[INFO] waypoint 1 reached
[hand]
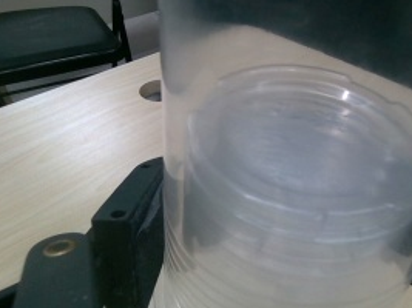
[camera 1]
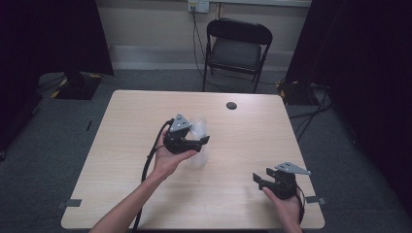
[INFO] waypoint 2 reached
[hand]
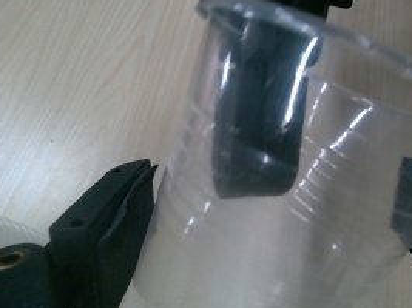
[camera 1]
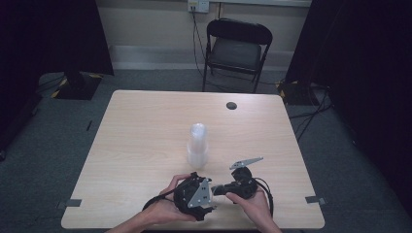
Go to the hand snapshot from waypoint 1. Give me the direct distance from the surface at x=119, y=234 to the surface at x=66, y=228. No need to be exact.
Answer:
About 22 cm
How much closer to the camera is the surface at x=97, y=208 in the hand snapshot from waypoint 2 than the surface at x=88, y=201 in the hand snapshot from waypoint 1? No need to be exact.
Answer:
22 cm
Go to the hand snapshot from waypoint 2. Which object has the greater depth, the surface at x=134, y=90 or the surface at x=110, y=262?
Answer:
The surface at x=134, y=90
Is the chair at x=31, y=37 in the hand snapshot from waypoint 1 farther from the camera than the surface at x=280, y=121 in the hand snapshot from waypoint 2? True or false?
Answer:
True
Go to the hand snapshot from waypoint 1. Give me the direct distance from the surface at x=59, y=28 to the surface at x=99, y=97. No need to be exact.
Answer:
About 82 cm
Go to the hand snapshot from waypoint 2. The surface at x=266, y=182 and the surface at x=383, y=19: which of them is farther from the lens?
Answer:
The surface at x=383, y=19
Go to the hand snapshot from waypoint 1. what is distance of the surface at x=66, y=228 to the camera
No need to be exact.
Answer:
About 27 cm
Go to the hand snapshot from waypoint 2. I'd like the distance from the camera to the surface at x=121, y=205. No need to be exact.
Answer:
About 8 cm
